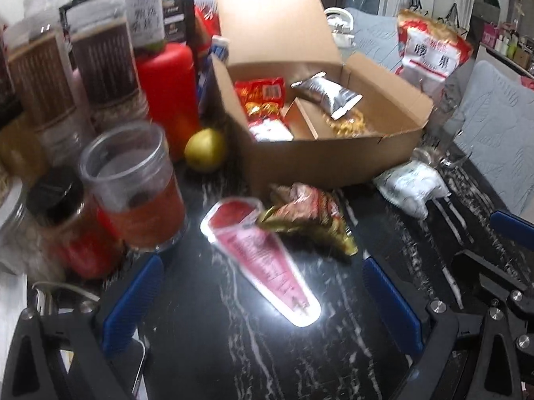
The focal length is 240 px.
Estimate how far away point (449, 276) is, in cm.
20.7
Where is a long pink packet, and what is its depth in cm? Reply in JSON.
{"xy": [265, 257], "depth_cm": 22.4}
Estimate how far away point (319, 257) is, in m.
0.235
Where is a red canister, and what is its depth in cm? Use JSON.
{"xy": [167, 87], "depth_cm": 24.9}
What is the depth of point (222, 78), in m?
0.285
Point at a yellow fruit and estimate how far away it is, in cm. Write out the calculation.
Pixel: (205, 148)
Edges: (194, 169), (218, 131)
Apparent size = √((218 - 194)² + (169 - 131)²) = 45 px
Real size ≈ 5.6 cm
Depth = focal length · real size / apparent size = 240 · 5.6 / 45 = 29.9 cm
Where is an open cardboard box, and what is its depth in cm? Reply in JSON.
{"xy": [320, 154], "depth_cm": 24.6}
